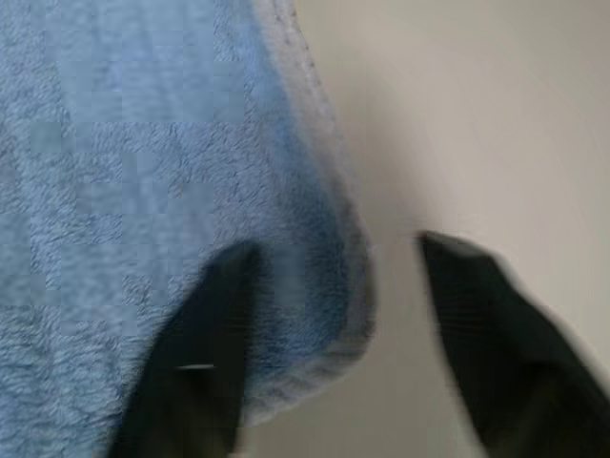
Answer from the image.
[request] How much farther from the viewer is point (257, 29) than point (501, 269)?
[reply] 5.3 cm
[request] How much farther from the viewer is point (238, 149) than point (291, 377)?
[reply] 2.0 cm
[request] Could you check if point (147, 180) is closer to the camera than 5.2 cm?
[reply] No
[request] For this image, determine the depth of point (185, 100).
[reply] 11.4 cm
[request] depth of point (127, 137)
[reply] 10.5 cm
[request] Give me the direct distance from point (501, 269) to point (257, 29).
[reply] 11.0 cm
[request] In the actual world, point (185, 100) is how far from point (291, 377)?
[reply] 8.5 cm
